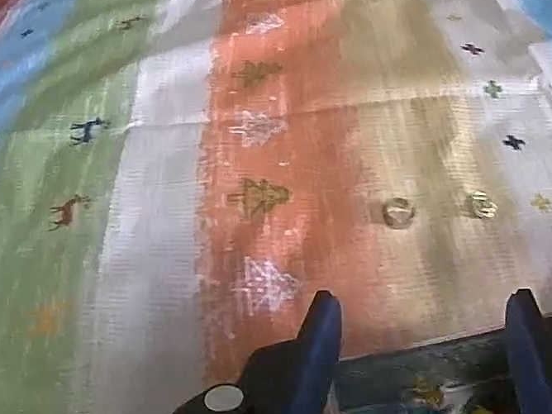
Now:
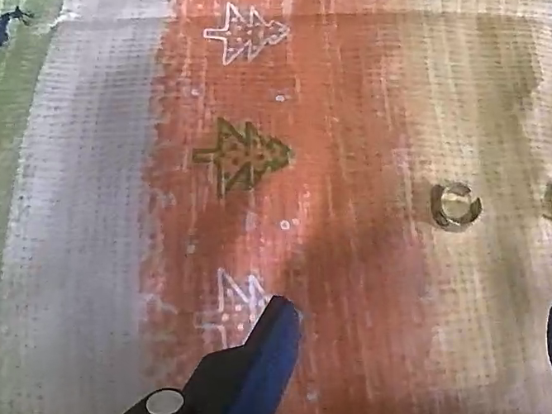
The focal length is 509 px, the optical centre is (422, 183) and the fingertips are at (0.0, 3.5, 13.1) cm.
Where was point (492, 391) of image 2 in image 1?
[434, 324]
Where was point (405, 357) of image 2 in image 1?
[368, 304]
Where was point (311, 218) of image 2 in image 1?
[305, 228]
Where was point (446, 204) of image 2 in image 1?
[393, 213]
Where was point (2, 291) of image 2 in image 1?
[98, 279]
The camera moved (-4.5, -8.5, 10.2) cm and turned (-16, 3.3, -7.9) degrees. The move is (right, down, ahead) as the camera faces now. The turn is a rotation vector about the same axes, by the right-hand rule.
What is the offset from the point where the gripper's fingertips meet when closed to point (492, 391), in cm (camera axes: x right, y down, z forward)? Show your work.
Same point in image 1: (434, 324)
Lens distortion: large, but it mostly cancels out here
With the camera's turn undone = (434, 324) rotated by (16, -3.3, 7.9) degrees = (395, 177)
Disparity in y = 177 - 391 = -214 px
Pixels from centre = 177 - 183 = -6 px
Depth = (focal length * move down - pixels from centre * move ahead) / disparity = (509 * (-8.5) - (-6) * 10.2) / (-214) = (-4326.5 - (-61.2)) / (-214) = -4265.3 / (-214) = 19.9 cm
Right of the camera: about 2.9 cm
Down from the camera: about 8.7 cm
From the fingertips = (right, down, depth) - fingertips = (2.9, 8.7, 19.9) - (0.0, 3.5, 13.1) = (2.9, 5.2, 6.8) cm
Between the fingers? no
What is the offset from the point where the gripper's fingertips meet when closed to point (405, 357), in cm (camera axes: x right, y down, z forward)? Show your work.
Same point in image 1: (368, 304)
Lens distortion: small
With the camera's turn undone = (368, 304) rotated by (16, -3.3, 7.9) degrees = (334, 150)
Disparity in y = 150 - 357 = -207 px
Pixels from centre = 150 - 183 = -33 px
Depth = (focal length * move down - pixels from centre * move ahead) / disparity = (509 * (-8.5) - (-33) * 10.2) / (-207) = (-4326.5 - (-336.6)) / (-207) = -3989.9 / (-207) = 19.3 cm
Right of the camera: about -0.7 cm
Down from the camera: about 6.9 cm
From the fingertips = (right, down, depth) - fingertips = (-0.7, 6.9, 19.3) - (0.0, 3.5, 13.1) = (-0.7, 3.4, 6.2) cm
Between the fingers? no
